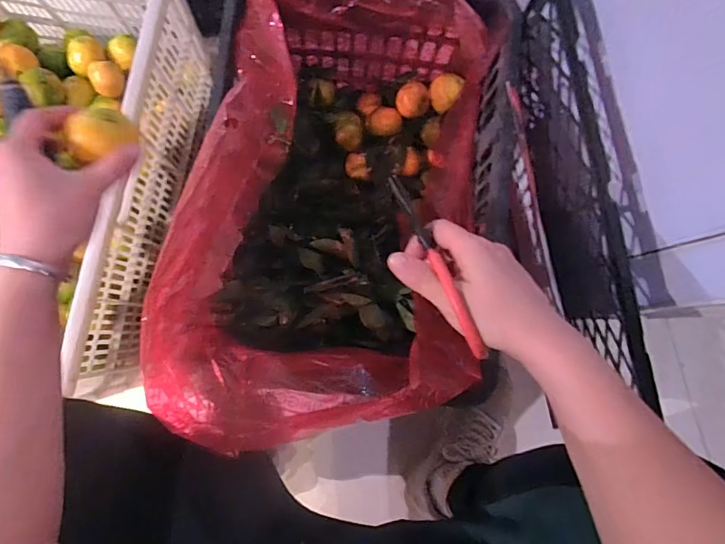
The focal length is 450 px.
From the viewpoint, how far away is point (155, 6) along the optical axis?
51.3 cm

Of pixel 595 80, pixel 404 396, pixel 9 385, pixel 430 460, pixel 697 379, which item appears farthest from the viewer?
pixel 697 379

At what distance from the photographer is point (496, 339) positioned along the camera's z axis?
32.4 centimetres

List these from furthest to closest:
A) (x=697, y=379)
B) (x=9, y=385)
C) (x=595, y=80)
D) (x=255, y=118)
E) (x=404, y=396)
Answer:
(x=697, y=379), (x=595, y=80), (x=255, y=118), (x=404, y=396), (x=9, y=385)

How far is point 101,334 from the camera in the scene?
0.557m

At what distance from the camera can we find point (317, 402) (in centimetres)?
45.2

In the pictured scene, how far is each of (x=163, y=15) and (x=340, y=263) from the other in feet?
1.292

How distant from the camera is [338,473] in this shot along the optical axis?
74.8 centimetres

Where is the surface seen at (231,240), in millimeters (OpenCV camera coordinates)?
(-139, -34, 470)

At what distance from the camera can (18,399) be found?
0.878 feet

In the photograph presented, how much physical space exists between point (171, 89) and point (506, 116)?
0.449 m

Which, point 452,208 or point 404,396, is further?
point 452,208

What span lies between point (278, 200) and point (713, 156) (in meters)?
0.552

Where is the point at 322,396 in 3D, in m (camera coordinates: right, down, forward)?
(-0.043, 0.127, 0.462)

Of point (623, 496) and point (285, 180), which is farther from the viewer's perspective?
point (285, 180)

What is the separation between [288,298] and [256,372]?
18.4cm

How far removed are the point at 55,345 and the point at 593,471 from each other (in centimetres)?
36.5

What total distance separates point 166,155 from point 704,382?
954 millimetres

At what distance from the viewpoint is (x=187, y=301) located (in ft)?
1.424

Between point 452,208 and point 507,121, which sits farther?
point 452,208

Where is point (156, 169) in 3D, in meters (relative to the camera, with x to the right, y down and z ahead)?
(-0.289, -0.144, 0.612)

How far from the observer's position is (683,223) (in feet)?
1.514

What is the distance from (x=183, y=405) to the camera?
412mm
